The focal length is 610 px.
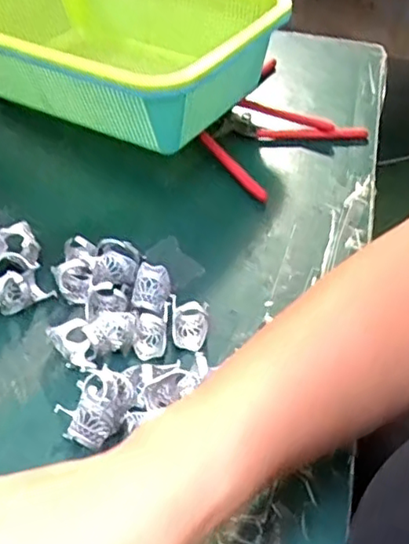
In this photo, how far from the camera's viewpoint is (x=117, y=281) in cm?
40.7

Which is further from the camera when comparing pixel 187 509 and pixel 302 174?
pixel 302 174

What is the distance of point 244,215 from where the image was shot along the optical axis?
0.471 metres

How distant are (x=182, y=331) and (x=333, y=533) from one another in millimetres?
152

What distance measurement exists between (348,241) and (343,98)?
0.197 meters

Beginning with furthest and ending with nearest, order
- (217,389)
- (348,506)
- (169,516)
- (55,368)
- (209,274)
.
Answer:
(209,274) → (55,368) → (348,506) → (217,389) → (169,516)

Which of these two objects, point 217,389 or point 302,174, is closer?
point 217,389

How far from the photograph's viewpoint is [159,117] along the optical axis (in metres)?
0.452

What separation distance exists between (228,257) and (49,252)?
0.133 m

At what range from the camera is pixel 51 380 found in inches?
14.44

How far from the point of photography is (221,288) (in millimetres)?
418

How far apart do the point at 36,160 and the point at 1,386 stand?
0.733 feet

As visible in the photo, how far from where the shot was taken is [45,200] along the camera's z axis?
0.489 metres

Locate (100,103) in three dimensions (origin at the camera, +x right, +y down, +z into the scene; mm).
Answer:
(-76, -123, 469)

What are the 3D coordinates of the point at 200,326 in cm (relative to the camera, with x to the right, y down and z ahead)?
(-0.2, 3.5, 38.8)

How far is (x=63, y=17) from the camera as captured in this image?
62.1cm

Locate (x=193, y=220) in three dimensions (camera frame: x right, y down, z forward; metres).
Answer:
(-0.007, -0.038, 0.466)

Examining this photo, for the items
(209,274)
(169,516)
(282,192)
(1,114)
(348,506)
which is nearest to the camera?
(169,516)

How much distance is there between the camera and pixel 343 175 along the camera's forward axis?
1.678 feet

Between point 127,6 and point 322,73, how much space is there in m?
0.194

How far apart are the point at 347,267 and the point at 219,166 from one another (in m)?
0.226

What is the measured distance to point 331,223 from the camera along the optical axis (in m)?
0.465

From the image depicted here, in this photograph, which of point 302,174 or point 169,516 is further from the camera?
point 302,174
